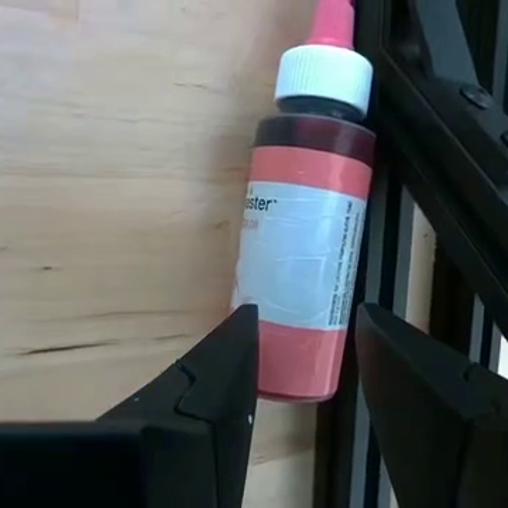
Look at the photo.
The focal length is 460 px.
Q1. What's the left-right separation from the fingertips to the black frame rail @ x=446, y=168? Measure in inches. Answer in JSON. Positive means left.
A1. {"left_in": -1.4}

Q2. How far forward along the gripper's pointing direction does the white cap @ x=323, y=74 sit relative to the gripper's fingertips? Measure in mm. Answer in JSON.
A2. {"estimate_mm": 49}

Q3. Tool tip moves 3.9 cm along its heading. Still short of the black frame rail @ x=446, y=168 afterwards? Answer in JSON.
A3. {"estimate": false}

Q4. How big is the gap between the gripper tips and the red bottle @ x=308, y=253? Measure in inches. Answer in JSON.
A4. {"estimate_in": 1.0}

